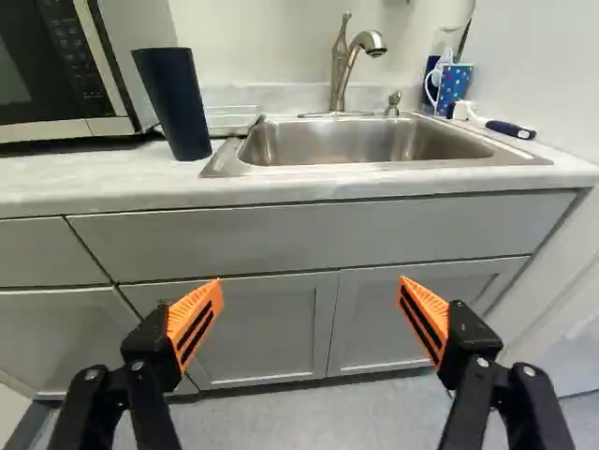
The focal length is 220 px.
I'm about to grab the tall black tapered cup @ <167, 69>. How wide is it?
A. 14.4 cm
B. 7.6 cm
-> B
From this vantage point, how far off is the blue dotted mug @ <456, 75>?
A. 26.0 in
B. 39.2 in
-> A
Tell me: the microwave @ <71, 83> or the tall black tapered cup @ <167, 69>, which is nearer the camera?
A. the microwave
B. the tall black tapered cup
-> B
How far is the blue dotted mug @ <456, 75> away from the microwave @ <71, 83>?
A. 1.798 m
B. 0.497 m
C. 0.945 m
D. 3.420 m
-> C
